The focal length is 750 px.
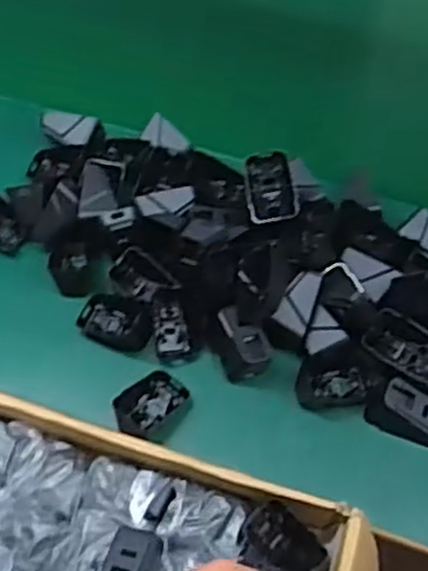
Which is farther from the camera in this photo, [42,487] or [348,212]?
[348,212]

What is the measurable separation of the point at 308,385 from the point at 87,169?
1.078 feet

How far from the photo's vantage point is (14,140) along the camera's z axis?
1025 mm

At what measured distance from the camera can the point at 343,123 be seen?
2436mm

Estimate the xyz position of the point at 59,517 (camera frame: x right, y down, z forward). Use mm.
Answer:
(-135, 203, 645)

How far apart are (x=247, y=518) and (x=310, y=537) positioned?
0.184 ft

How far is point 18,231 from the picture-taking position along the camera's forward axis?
823 millimetres

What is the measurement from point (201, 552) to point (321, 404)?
0.580ft

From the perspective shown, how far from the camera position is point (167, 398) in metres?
0.71

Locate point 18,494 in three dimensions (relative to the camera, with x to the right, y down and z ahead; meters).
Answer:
(-0.173, 0.186, 0.653)

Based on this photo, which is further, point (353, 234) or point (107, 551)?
point (353, 234)

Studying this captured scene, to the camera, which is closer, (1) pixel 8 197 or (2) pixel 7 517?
(2) pixel 7 517

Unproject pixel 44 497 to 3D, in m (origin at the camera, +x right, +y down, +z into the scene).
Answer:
(-0.150, 0.188, 0.653)

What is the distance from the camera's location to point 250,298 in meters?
0.72

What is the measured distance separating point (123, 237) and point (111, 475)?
0.26 metres

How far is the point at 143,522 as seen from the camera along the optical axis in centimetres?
63.4

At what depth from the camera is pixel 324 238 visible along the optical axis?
0.74 m

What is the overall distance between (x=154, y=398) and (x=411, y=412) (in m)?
0.24

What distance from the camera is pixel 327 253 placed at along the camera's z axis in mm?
734

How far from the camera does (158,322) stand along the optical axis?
0.74m

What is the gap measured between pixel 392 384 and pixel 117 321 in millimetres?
278
